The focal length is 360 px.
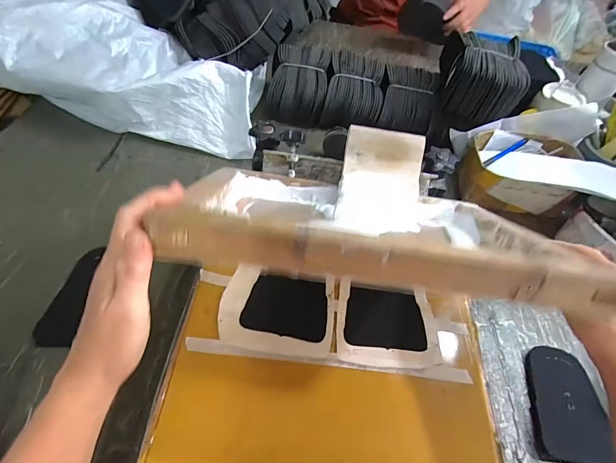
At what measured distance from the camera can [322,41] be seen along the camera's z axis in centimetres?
96.6

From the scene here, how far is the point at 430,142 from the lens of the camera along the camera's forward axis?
2.350 ft

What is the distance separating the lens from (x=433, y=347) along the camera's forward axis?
436 millimetres

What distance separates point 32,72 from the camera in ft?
1.893

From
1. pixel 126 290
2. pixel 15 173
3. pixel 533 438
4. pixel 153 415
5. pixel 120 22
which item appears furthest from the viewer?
pixel 120 22

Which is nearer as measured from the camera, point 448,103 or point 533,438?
point 533,438

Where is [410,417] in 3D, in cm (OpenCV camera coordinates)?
(10.9, 19.8, 38.2)

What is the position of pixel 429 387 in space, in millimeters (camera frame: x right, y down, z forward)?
(135, 174, 402)

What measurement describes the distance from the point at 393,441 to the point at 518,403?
7.78 inches

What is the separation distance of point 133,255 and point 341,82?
1.987 feet

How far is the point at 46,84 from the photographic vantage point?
58.5 cm

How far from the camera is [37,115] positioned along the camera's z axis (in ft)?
2.170

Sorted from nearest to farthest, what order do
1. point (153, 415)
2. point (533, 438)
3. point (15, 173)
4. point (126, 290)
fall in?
point (126, 290) < point (153, 415) < point (533, 438) < point (15, 173)

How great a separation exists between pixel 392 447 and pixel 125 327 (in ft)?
0.940

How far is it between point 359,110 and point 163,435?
0.616m

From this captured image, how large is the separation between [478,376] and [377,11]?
107.9 cm

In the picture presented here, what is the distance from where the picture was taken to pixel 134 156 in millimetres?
642

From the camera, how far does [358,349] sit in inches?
16.55

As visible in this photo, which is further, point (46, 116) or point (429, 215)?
point (46, 116)

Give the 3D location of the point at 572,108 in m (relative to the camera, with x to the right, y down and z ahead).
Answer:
(0.465, -0.216, 0.633)

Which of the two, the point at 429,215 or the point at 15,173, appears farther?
the point at 15,173

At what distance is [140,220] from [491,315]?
1.615 feet

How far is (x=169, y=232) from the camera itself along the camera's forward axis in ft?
0.825
